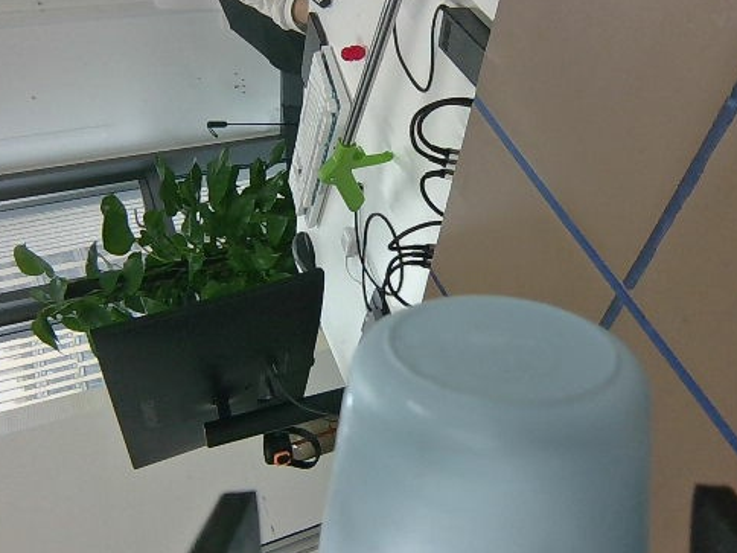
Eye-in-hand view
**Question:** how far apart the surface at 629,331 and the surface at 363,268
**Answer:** I get 78.3 cm.

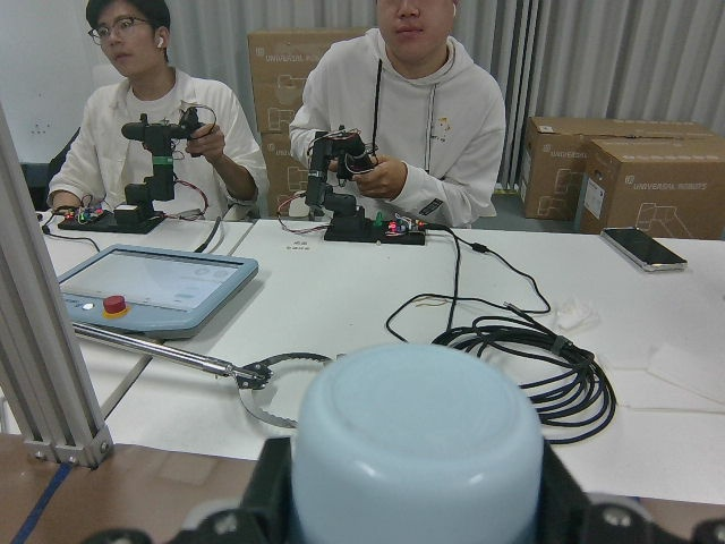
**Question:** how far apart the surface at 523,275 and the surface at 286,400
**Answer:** I get 47.6 cm.

